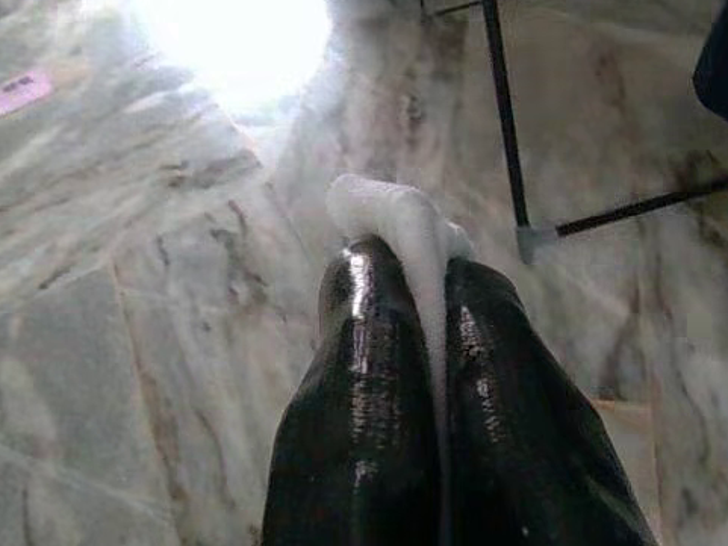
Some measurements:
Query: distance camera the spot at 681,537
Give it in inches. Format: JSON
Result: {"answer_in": 25.5}
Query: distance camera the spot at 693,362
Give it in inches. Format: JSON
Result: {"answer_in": 29.5}
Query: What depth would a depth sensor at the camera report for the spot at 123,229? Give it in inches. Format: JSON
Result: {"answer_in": 41.4}
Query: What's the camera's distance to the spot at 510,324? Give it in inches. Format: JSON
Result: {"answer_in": 2.7}
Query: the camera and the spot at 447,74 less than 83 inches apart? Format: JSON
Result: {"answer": true}
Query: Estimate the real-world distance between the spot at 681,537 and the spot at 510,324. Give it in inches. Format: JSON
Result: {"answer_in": 28.1}
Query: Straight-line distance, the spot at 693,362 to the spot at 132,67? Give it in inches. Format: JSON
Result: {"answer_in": 48.4}
